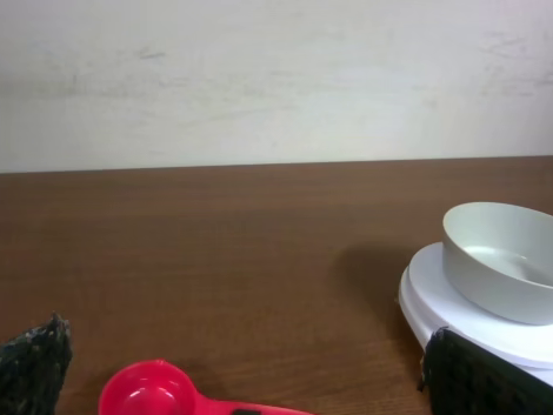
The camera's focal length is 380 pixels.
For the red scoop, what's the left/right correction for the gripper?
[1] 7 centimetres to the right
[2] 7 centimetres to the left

2

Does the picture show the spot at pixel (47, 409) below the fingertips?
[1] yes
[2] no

1

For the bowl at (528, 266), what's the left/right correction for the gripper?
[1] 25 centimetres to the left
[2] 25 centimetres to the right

2

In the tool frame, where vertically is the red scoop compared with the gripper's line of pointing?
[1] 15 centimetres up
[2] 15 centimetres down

2

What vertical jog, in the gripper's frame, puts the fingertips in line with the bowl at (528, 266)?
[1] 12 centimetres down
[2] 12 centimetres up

1

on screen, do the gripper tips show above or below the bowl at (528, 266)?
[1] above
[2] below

2

